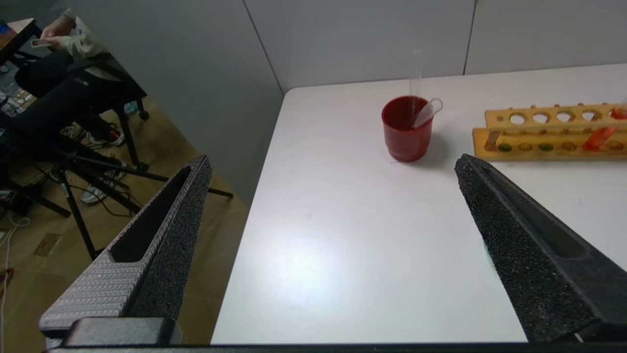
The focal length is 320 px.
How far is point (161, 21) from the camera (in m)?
0.67
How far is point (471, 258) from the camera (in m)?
0.45
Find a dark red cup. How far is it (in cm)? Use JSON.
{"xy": [408, 140], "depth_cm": 50.4}
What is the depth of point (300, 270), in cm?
50.4
